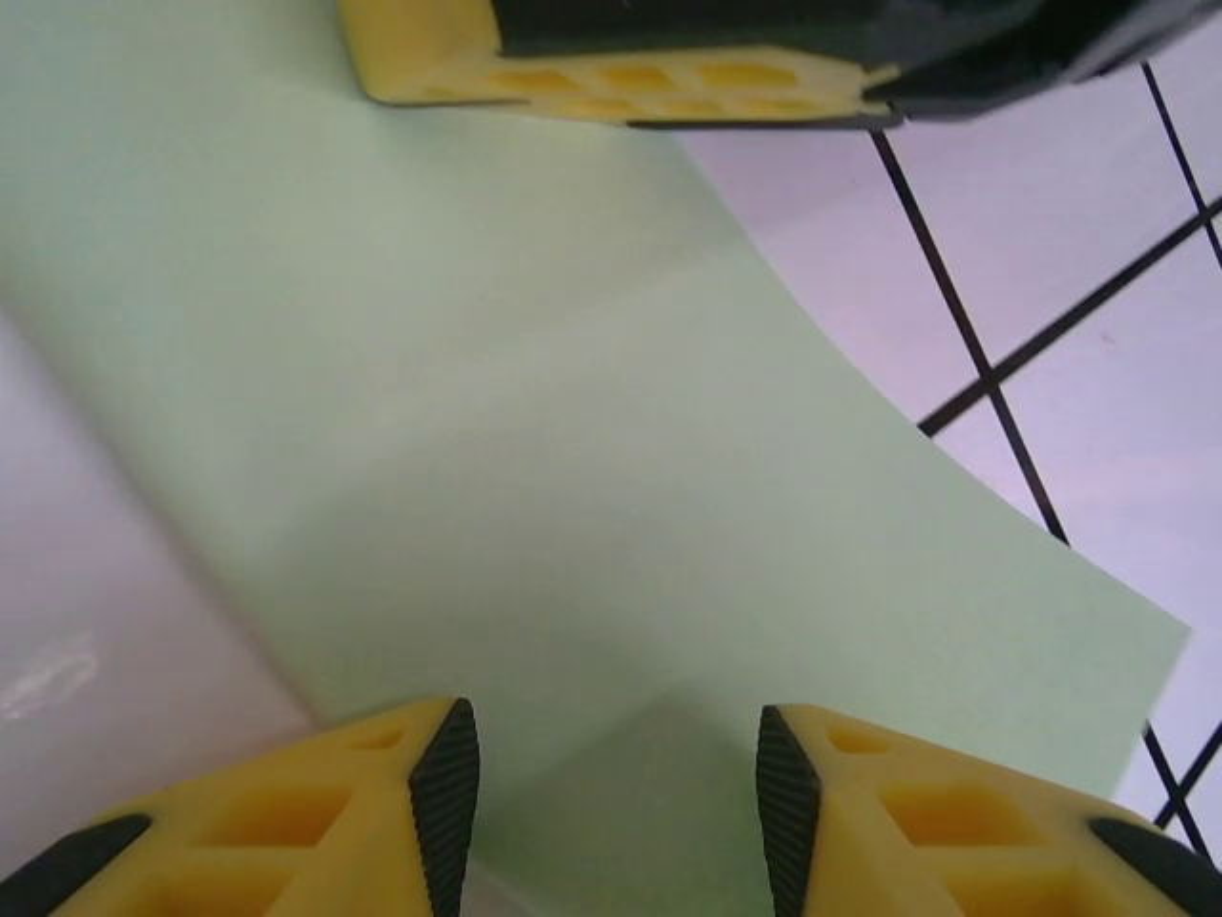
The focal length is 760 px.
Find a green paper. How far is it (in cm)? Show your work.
Pixel: (493, 425)
Edge pixels: (291, 675), (728, 216)
Apparent size = sqrt((728 - 291)^2 + (675 - 216)^2) = 634 px
Physical size: about 9.4 cm
Distance from the camera = focal length * physical size / apparent size = 760 * 9.4 / 634 = 11.3 cm
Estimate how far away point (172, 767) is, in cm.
8.3
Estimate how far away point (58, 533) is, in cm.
8.0
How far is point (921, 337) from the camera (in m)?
0.141
